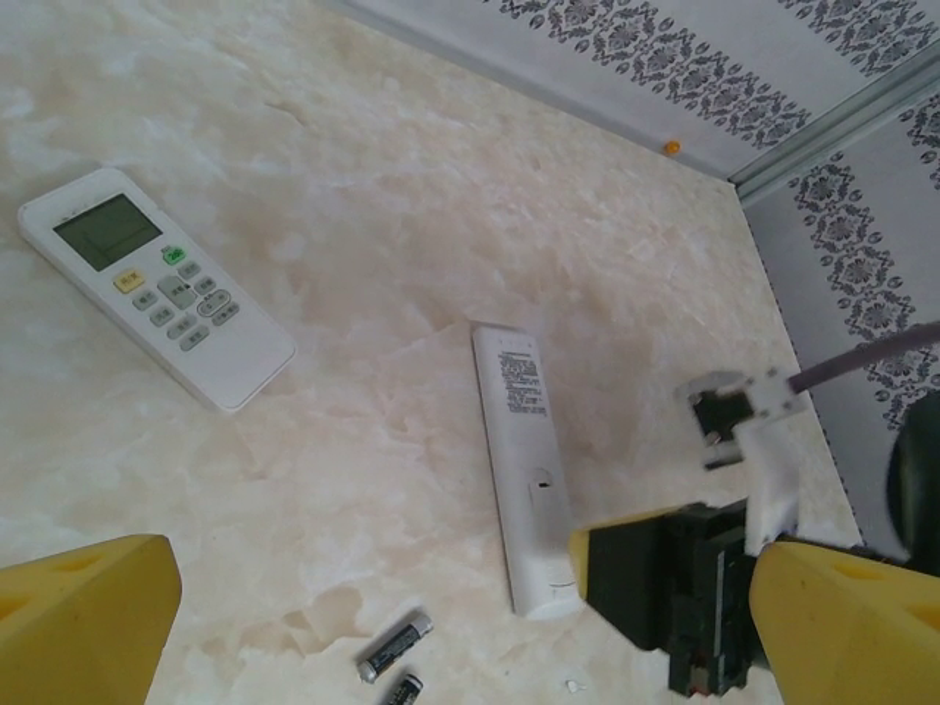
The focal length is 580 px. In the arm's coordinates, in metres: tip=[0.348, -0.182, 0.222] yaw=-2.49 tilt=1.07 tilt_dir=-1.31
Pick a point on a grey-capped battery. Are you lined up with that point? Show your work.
Grey-capped battery: pixel (409, 635)
Where the gripper would land, going straight down: (182, 625)
Offset right in the image ~ 0.105 m
Offset up in the image ~ -0.001 m
Image right, in the arm's axes = (cos(yaw), sin(yaw)) = (cos(-2.49), sin(-2.49)) = (-0.795, -0.606)
Image up, in the arm's axes = (-sin(yaw), cos(yaw)) = (0.606, -0.795)
Move = offset right * image right + offset up * image up = 0.105 * (-0.795, -0.606) + (-0.001) * (0.606, -0.795) = (-0.084, -0.063) m
Target = tip + move = (0.348, -0.182) + (-0.084, -0.063) = (0.264, -0.245) m
Distance to move = sqrt((-0.084)**2 + (-0.063)**2) = 0.105 m
Lined up (within 0.02 m)? 0.105 >= 0.02, so no
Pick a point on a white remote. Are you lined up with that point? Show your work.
White remote: pixel (106, 235)
Where the gripper would land, going straight down: (182, 625)
Offset right in the image ~ -0.075 m
Offset up in the image ~ 0.163 m
Image right, in the arm's axes = (cos(yaw), sin(yaw)) = (cos(-2.49), sin(-2.49)) = (-0.795, -0.606)
Image up, in the arm's axes = (-sin(yaw), cos(yaw)) = (0.606, -0.795)
Move = offset right * image right + offset up * image up = -0.075 * (-0.795, -0.606) + 0.163 * (0.606, -0.795) = (0.158, -0.084) m
Target = tip + move = (0.348, -0.182) + (0.158, -0.084) = (0.506, -0.266) m
Distance to move = sqrt(0.158**2 + (-0.084)**2) = 0.179 m
Lined up (within 0.02 m)? 0.179 >= 0.02, so no
